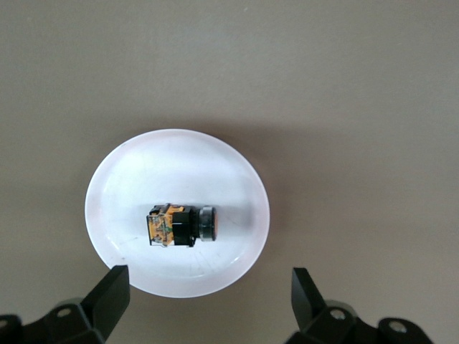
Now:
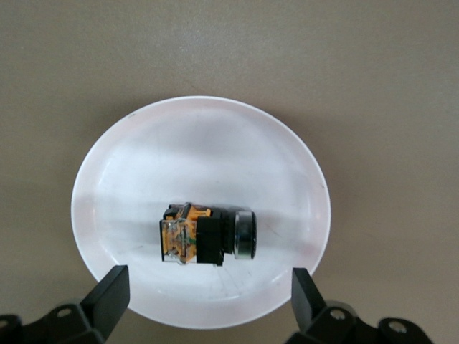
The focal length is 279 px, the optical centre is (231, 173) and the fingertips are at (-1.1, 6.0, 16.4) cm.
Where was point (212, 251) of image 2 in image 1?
[184, 235]
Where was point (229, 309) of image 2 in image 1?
[205, 283]
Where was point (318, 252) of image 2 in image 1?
[263, 234]
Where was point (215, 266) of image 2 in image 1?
[188, 247]
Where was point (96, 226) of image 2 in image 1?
[103, 224]
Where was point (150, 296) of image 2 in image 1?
[145, 275]
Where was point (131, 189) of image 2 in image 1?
[126, 195]
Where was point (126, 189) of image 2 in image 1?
[123, 195]
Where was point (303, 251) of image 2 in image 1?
[254, 235]
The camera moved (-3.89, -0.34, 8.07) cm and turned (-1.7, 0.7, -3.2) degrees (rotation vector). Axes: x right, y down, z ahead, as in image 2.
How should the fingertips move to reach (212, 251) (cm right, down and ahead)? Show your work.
Match in image 1: (184, 235)
Lens distortion: small
Corrected for the turn = (184, 235) rotated by (1.7, -0.7, 3.2) degrees = (178, 224)
Shift in x = 178 - 212 = -34 px
Pixels from centre = 178 - 231 = -53 px
Depth = (focal length * move right - pixels from centre * move ahead) / shift = (279 * (-3.89) - (-53) * 8.07) / (-34) = (-1085.31 - (-427.71)) / (-34) = -657.6 / (-34) = 19.3 cm
Right of the camera = (x - centre x) * depth / focal length = (212 - 231) * 19.3 / 279 = -1.3 cm
Down from the camera = (y - centre y) * depth / focal length = (251 - 173) * 19.3 / 279 = 5.4 cm
Offset = (right, down, depth) - fingertips = (-1.3, 5.4, 19.3) - (-1.1, 6.0, 16.4) = (-0.2, -0.6, 2.9) cm
Would closing now pinch that exact spot? no
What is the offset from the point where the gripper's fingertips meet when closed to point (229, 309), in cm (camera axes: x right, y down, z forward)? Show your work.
Match in image 1: (205, 283)
Lens distortion: small
Corrected for the turn = (205, 283) rotated by (1.7, -0.7, 3.2) degrees = (196, 272)
Shift in y = 272 - 309 = -37 px
Pixels from centre = 272 - 173 = 99 px
Depth = (focal length * move down - pixels from centre * move ahead) / shift = (279 * (-0.34) - 99 * 8.07) / (-37) = (-94.86 - 798.93) / (-37) = -893.79 / (-37) = 24.2 cm
Right of the camera ≈ -0.2 cm
Down from the camera ≈ 12.0 cm
Offset = (right, down, depth) - fingertips = (-0.2, 12.0, 24.2) - (-1.1, 6.0, 16.4) = (0.9, 6.0, 7.8) cm
Would closing now pinch that exact spot? no
